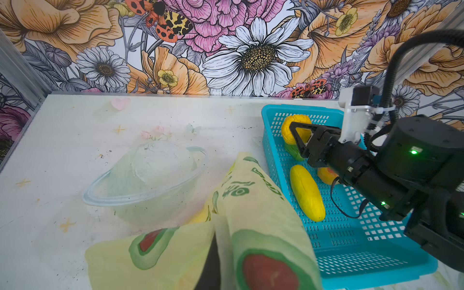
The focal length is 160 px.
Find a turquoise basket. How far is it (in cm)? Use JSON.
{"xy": [366, 255], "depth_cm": 33.9}
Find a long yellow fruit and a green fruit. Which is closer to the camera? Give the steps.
Long yellow fruit: pixel (305, 188), depth ≈ 37.7 cm
Green fruit: pixel (292, 149), depth ≈ 44.8 cm
Compare the depths: 37.7 < 44.8
Answer: long yellow fruit
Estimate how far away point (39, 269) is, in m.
0.271
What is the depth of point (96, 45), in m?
0.418
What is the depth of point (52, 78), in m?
0.466
